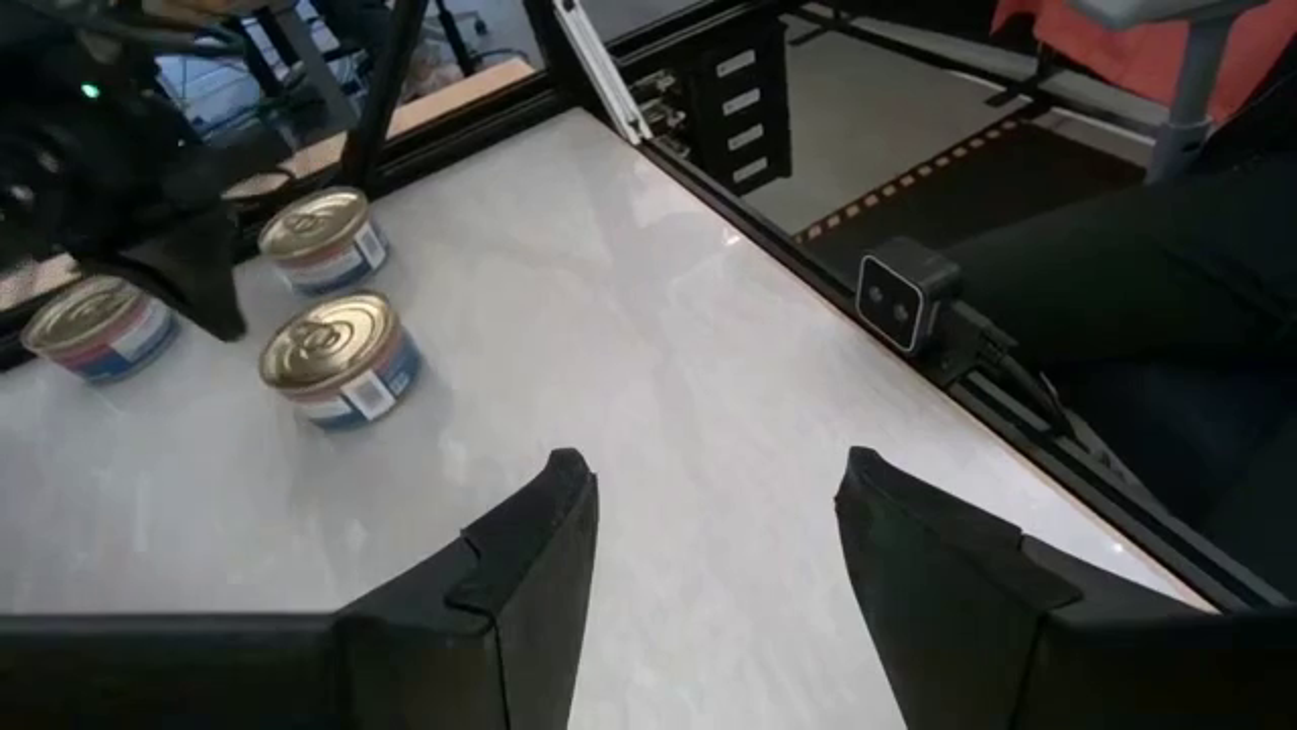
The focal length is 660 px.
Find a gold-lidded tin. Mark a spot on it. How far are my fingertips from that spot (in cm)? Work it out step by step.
Where the fingertips would meet: at (716, 486), depth ≈ 11.0 cm
Gold-lidded tin: at (339, 355), depth ≈ 37.6 cm
Ahead = object depth − fingertip depth = 37.6 − 11.0 = 26.6 cm
Right of the fingertips ≈ -19.2 cm
Down from the fingertips ≈ -2.8 cm
Straight-line distance = √(ahead² + right² + down²) = √(26.6² + (-19.2)² + (-2.8)²) = 32.9 cm
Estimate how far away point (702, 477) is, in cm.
32.7
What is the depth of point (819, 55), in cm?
246.9
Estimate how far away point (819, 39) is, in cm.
256.6
